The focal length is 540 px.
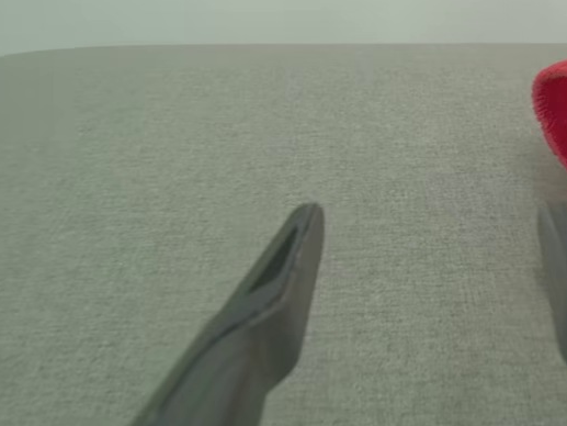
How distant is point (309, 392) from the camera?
188mm

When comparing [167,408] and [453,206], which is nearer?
[167,408]

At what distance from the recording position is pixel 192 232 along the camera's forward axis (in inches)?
10.15

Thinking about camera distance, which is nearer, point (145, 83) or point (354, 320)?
point (354, 320)

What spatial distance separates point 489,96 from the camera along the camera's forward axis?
12.81 inches

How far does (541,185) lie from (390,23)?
16.33 inches

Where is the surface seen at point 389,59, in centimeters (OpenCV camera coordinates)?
(8.0, -11.6, 39.8)

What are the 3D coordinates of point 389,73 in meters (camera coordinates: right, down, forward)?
(0.075, -0.100, 0.373)

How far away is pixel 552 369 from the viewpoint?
174 millimetres

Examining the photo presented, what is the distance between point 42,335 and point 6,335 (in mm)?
14

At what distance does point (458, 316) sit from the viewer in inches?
7.73

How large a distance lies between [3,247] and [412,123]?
0.21 meters

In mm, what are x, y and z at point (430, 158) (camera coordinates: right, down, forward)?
(77, -29, 273)

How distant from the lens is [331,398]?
0.607 feet

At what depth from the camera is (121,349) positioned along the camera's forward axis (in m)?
0.22

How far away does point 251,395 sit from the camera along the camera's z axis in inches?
3.13

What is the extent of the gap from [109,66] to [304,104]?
17.8cm

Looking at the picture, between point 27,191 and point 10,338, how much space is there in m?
0.10

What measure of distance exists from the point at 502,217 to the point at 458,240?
27mm

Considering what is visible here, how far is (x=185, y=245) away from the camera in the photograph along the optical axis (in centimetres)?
25.2

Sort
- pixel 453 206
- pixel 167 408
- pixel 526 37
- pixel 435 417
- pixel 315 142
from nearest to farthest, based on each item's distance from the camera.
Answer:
pixel 167 408 < pixel 435 417 < pixel 453 206 < pixel 315 142 < pixel 526 37

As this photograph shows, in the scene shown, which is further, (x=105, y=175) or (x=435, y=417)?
(x=105, y=175)

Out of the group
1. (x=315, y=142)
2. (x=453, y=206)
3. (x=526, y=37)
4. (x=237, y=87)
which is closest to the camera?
(x=453, y=206)
